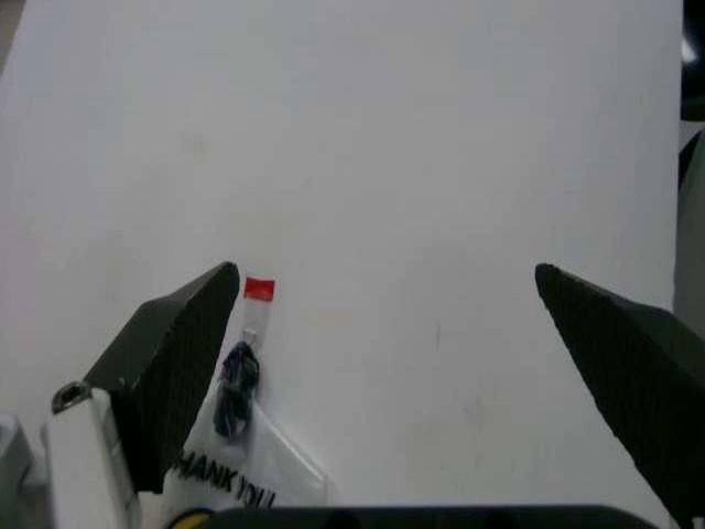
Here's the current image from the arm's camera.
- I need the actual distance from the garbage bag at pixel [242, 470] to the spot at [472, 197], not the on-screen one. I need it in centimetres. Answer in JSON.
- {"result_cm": 41.0}
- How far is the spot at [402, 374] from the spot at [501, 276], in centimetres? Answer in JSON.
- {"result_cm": 15.7}
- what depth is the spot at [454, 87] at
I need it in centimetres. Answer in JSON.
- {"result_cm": 51.5}
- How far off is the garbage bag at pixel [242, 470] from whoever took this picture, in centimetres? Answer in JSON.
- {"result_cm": 47.2}
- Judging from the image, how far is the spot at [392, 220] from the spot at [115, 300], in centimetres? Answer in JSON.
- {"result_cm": 48.5}
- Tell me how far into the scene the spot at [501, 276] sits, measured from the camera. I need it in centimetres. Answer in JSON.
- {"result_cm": 45.1}
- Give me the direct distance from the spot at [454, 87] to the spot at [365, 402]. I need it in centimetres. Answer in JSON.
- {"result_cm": 35.6}
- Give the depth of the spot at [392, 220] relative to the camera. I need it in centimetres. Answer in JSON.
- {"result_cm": 50.2}
